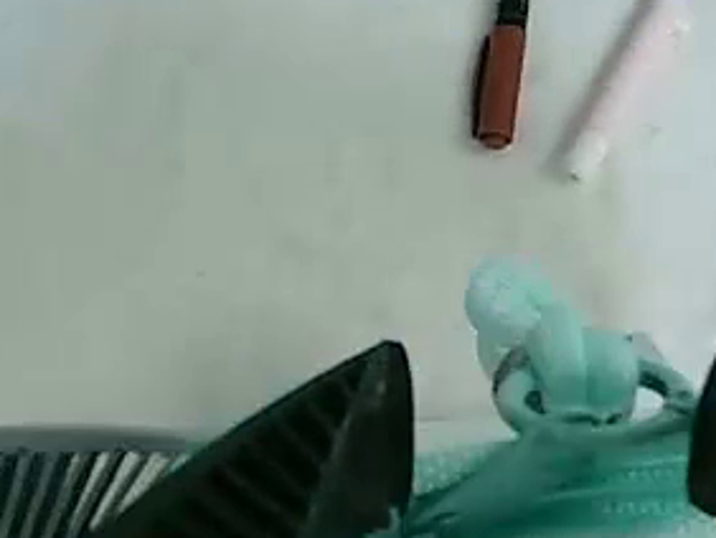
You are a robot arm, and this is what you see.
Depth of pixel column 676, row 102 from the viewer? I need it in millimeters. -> Roughly 363 millimeters
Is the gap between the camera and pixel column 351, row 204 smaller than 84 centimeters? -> Yes
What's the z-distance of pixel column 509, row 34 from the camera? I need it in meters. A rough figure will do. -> Roughly 0.37 meters
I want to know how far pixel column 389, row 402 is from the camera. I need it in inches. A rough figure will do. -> Roughly 5 inches
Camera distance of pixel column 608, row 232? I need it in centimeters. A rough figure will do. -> Roughly 35 centimeters
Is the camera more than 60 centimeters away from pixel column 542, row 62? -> No
